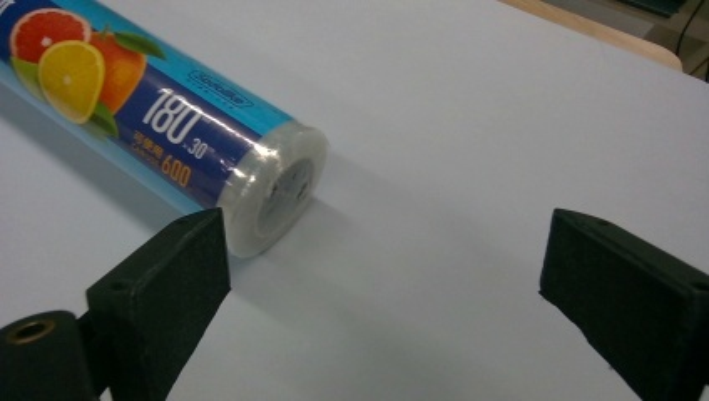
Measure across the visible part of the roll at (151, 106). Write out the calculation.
Actual size ≈ 4.9 cm
Opposite edges: (117, 165), (182, 54)
Size in pixels = √((182 - 117)² + (165 - 54)²) = 129 px
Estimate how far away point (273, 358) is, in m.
0.135
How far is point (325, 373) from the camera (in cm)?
13.5
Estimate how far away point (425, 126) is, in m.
0.226
